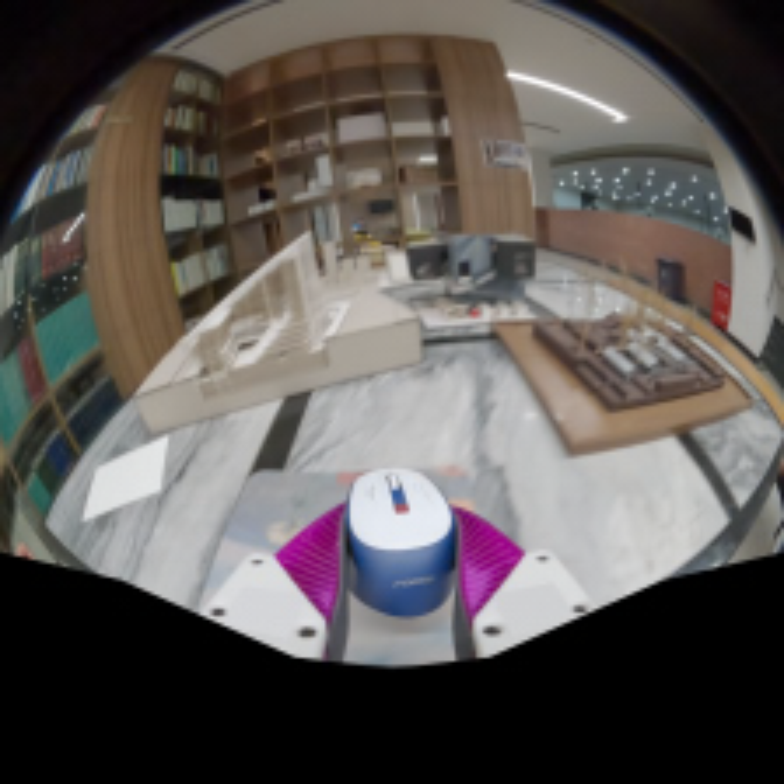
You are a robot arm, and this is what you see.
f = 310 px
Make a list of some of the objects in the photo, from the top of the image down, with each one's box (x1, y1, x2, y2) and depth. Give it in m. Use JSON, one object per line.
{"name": "white architectural model", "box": [136, 231, 424, 434], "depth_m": 0.479}
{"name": "black computer monitor", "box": [494, 234, 536, 280], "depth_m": 0.603}
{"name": "black computer monitor", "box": [406, 242, 448, 280], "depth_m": 0.729}
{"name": "brown architectural model", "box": [532, 315, 724, 410], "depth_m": 0.387}
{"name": "wooden board", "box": [494, 326, 752, 455], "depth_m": 0.343}

